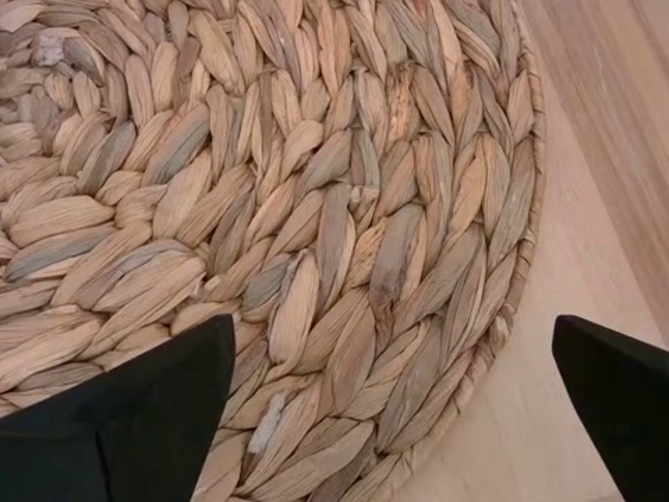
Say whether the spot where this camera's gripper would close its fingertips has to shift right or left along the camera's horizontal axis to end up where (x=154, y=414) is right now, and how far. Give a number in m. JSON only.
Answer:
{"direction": "left", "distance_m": 0.045}

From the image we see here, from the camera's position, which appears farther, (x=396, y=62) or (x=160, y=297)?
(x=396, y=62)

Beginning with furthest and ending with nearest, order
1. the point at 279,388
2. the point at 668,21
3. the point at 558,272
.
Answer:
the point at 668,21, the point at 558,272, the point at 279,388

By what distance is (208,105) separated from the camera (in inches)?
6.39

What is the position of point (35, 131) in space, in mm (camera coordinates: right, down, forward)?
(-102, -41, 159)

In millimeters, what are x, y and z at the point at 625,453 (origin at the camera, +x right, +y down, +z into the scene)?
(55, 38, 81)

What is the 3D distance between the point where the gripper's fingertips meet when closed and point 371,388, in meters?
0.034

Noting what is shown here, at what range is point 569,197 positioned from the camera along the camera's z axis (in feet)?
0.526

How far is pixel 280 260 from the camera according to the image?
0.146 meters

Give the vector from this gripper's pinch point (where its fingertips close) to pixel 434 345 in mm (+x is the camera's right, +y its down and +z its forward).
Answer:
(14, 10, 29)

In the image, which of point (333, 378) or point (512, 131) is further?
point (512, 131)

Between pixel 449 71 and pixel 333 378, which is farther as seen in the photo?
pixel 449 71

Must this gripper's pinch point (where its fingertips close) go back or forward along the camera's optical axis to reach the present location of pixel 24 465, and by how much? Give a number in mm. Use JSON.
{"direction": "back", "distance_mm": 61}

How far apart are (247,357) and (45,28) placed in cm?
14.4

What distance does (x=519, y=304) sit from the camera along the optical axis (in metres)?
0.149

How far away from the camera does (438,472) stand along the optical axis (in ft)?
0.443

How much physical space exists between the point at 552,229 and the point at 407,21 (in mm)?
97

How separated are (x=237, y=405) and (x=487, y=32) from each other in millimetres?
162

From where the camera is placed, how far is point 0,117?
0.161 m

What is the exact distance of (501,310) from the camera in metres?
0.142

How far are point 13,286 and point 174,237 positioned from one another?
0.165 ft

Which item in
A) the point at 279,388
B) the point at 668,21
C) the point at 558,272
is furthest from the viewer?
the point at 668,21

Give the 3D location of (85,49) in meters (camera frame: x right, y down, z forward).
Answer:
(-0.091, -0.074, 0.169)

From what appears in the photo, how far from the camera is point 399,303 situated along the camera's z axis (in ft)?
0.462

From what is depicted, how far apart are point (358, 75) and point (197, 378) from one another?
12.5 cm

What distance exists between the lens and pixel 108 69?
0.547 ft
